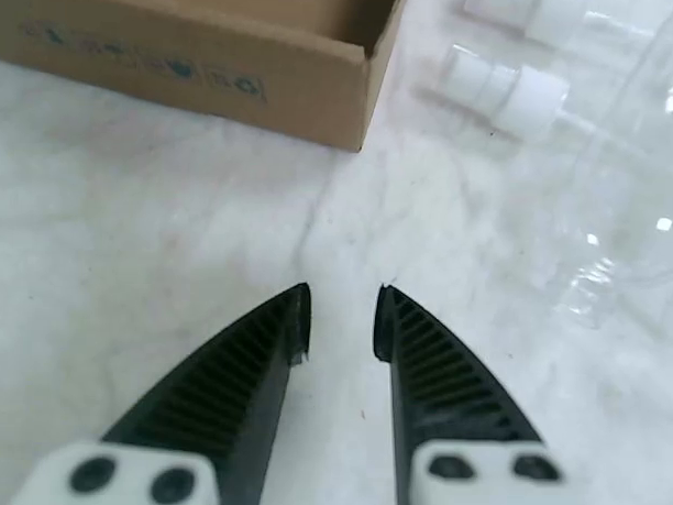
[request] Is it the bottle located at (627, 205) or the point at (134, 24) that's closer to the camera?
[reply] The point at (134, 24)
